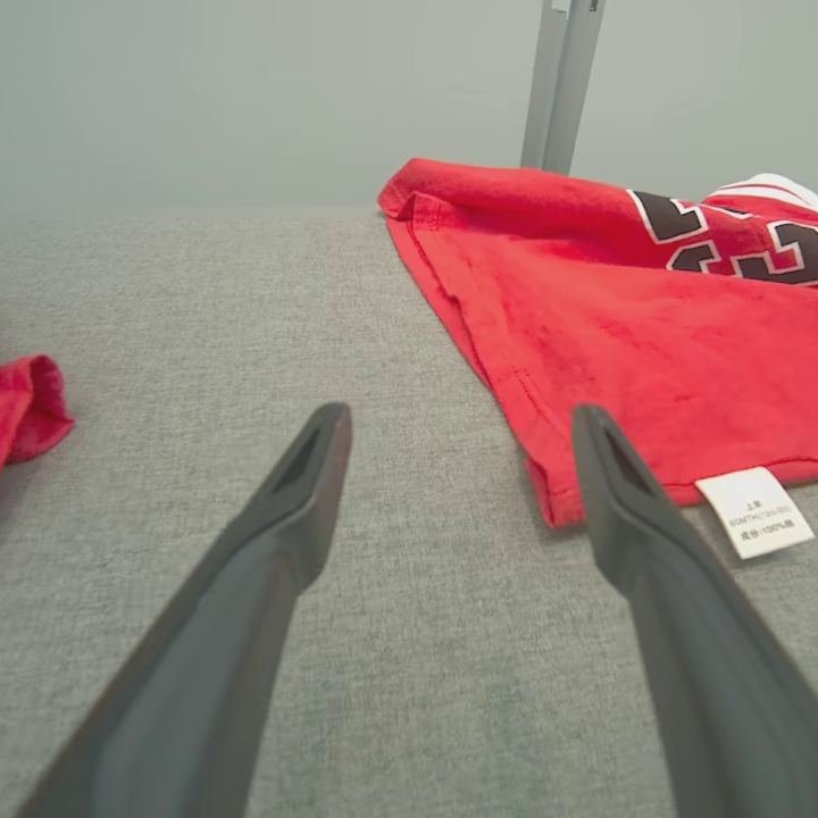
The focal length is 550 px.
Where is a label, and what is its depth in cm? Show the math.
Position in the image: (754, 511)
Edge pixels: (733, 472), (779, 550)
Apparent size = √((779 - 733)² + (550 - 472)²) = 91 px
Actual size ≈ 2.8 cm
Distance from the camera = focal length · actual size / apparent size = 550 · 2.8 / 91 = 16.9 cm
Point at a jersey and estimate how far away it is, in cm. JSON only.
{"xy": [717, 351], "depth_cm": 24.0}
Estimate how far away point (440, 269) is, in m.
0.296
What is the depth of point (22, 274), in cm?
28.7
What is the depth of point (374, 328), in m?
0.258
